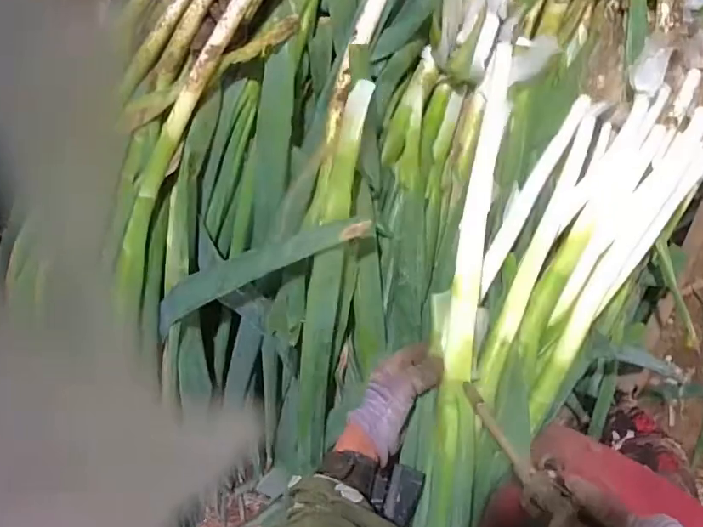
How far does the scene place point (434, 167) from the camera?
1.910 feet

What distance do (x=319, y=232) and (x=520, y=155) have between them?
25.6cm

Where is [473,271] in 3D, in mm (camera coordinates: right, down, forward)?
(122, 8, 510)

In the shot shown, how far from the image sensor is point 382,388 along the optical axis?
18.68 inches

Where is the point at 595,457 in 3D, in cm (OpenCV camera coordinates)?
(30.0, 24.9, 57.6)

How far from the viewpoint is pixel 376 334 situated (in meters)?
0.58

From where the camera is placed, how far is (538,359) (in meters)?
0.53

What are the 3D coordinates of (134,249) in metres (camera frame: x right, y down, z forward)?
(-0.234, -0.018, 0.522)

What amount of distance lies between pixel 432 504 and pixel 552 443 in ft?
0.69

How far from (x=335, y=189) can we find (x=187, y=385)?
27.2cm

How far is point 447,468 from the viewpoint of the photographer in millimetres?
464

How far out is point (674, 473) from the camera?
0.60m

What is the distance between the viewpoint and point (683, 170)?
53.0cm

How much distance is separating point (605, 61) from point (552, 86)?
0.09 m

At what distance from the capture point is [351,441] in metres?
0.45

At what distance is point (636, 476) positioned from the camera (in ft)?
1.82

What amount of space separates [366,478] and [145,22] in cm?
53.5
